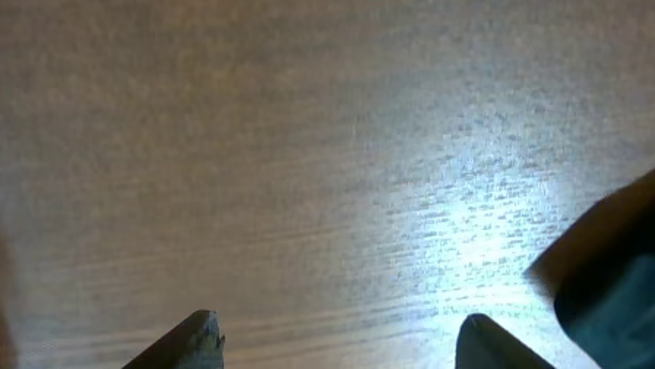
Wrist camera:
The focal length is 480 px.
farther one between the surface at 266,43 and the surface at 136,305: surface at 136,305
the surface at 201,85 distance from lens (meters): 0.162
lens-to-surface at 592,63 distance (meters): 0.170
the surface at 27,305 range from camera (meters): 0.203
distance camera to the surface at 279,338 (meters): 0.225
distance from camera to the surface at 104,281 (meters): 0.200
